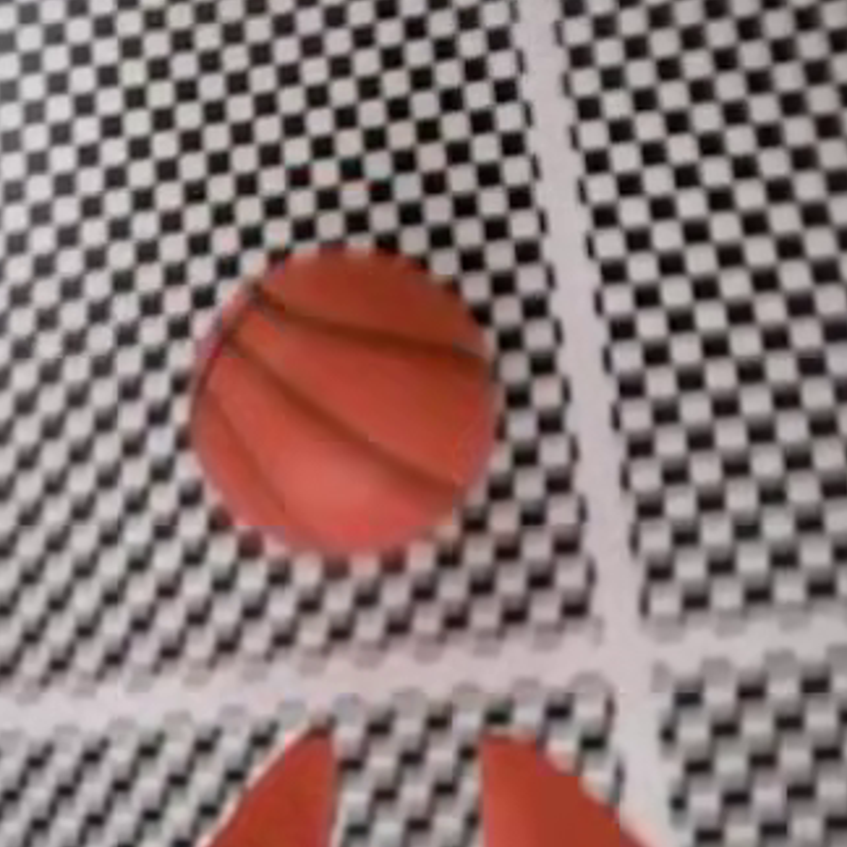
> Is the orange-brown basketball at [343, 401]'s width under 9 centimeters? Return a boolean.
True
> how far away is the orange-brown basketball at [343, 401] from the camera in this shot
15.1 centimeters
